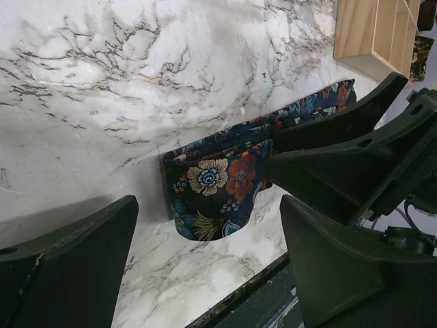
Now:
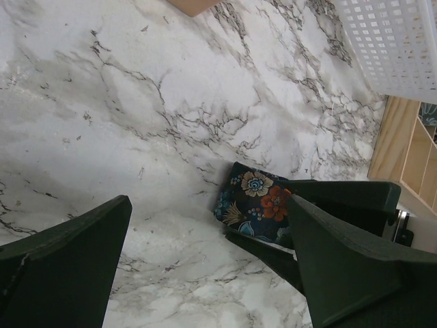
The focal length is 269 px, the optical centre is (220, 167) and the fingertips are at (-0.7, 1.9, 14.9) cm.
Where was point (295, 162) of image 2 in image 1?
[248, 68]
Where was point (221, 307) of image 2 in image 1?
[208, 271]
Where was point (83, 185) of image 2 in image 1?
out of view
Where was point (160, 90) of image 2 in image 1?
out of view
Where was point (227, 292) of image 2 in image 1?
[210, 253]
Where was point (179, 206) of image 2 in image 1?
[102, 194]
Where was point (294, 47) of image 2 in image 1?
out of view
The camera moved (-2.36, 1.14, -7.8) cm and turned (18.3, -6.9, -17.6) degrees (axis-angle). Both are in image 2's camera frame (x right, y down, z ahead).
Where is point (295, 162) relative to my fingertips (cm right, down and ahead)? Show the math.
In image 1: (248, 68)
Lens distortion: small
Without the rotation = (248, 68) rotated by (-18.3, 6.9, 17.6) degrees = (294, 173)
Shift in y = 173 - 162 = 11 px
Pixels from centre = 173 - 167 = 6 px
Depth = (focal length · move down - pixels from centre · move ahead) / shift = (269 · 1.14 - 6 · (-7.8)) / 11 = (306.66 - (-46.8)) / 11 = 353.46 / 11 = 32.1 cm
Right of the camera = (x - centre x) · depth / focal length = (295 - 220) · 32.1 / 269 = 8.9 cm
Down from the camera = (y - centre y) · depth / focal length = (162 - 167) · 32.1 / 269 = -0.6 cm
Offset = (right, down, depth) - fingertips = (8.9, -0.6, 32.1) - (-0.7, 1.9, 14.9) = (9.6, -2.5, 17.2) cm
If I closed now, would that point be between the fingertips? no
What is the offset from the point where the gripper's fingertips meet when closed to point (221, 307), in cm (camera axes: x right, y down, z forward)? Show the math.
In image 1: (208, 271)
Lens distortion: small
Without the rotation = (208, 271) rotated by (-18.3, 6.9, 17.6) degrees = (189, 380)
Shift in y = 380 - 307 = 73 px
Pixels from centre = 380 - 167 = 213 px
Depth = (focal length · move down - pixels from centre · move ahead) / shift = (269 · 1.14 - 213 · (-7.8)) / 73 = (306.66 - (-1661.4)) / 73 = 1968.06 / 73 = 27.0 cm
Right of the camera ≈ 0.1 cm
Down from the camera ≈ 14.3 cm
Offset = (right, down, depth) - fingertips = (0.1, 14.3, 27.0) - (-0.7, 1.9, 14.9) = (0.8, 12.4, 12.1) cm
If I closed now, would that point be between the fingertips? no
